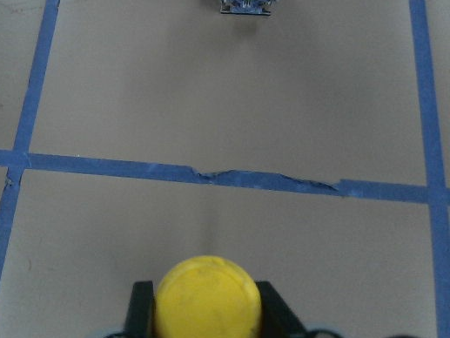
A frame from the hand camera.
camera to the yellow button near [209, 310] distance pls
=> Approximately 0.135 metres.
